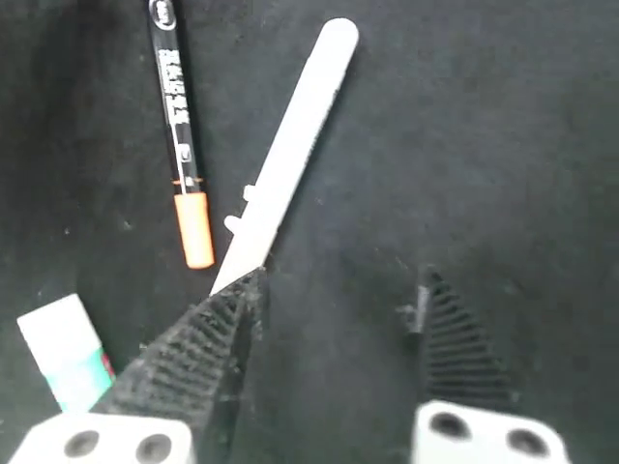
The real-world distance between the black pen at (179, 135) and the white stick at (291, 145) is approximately 4.0 centimetres.
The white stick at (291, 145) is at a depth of 14.8 centimetres.
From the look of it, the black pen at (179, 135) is 15.4 centimetres from the camera.
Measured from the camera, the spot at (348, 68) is 15.4 centimetres away.
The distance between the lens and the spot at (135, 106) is 16.1 centimetres.
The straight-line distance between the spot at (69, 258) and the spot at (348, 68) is 12.6 centimetres.
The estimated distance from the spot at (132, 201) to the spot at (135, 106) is 3.5 centimetres.
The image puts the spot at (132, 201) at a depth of 16.4 centimetres.
